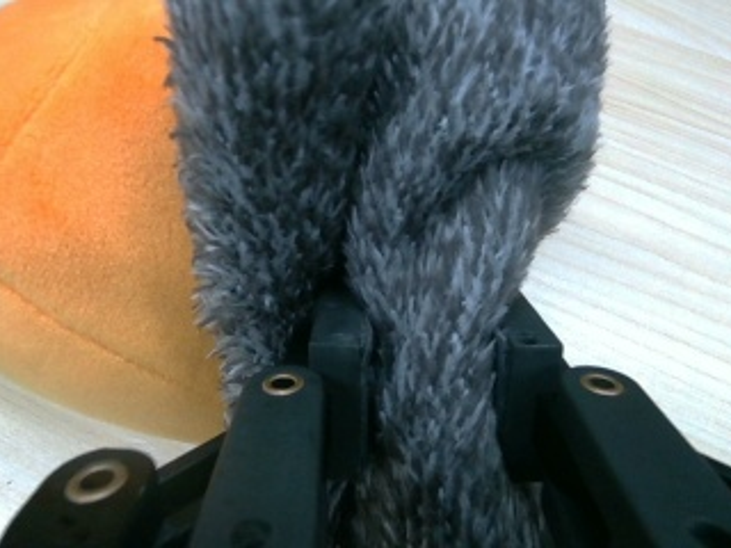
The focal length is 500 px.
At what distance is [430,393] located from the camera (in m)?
0.074

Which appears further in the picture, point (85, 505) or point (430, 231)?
point (430, 231)

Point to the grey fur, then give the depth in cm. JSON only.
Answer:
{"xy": [400, 172], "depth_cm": 7.5}

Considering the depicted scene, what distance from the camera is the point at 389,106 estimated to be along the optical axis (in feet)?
0.248

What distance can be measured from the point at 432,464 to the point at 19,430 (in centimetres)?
15.6

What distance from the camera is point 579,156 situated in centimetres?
8.3

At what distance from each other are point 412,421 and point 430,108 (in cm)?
4.7

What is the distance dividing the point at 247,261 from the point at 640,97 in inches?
9.48

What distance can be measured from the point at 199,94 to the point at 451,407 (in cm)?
5.8

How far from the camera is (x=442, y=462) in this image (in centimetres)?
7.4

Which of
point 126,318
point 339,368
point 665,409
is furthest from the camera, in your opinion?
point 665,409

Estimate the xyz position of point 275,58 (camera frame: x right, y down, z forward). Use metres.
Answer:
(-0.012, -0.030, 0.068)

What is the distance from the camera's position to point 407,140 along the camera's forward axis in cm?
7.4

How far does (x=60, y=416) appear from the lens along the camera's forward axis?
0.546 feet

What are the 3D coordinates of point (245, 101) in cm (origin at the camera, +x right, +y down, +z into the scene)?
(-1.7, -2.5, 7.1)

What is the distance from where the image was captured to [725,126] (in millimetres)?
238

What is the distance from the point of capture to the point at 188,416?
116 millimetres

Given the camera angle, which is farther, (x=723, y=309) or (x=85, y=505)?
(x=723, y=309)
